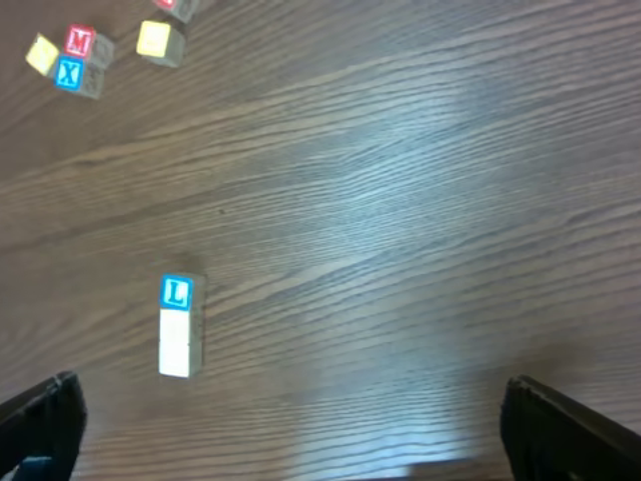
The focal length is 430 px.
Input: Work out how far left or right the blue block located at (176, 286) is from the claw.
A: right by 4 inches B: left by 4 inches
Output: B
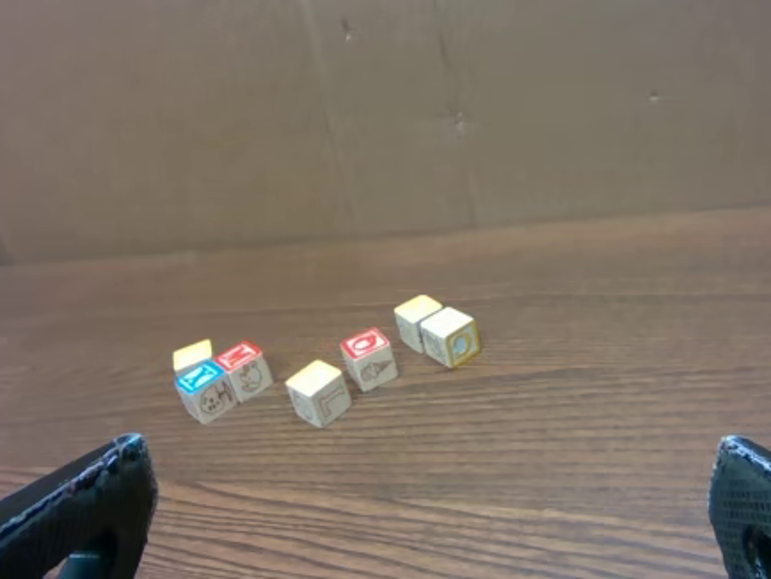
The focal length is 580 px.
Input: Work out how far left or right the blue-faced cube located at (203, 384) is from the claw.
A: right by 7 inches B: left by 7 inches
Output: B
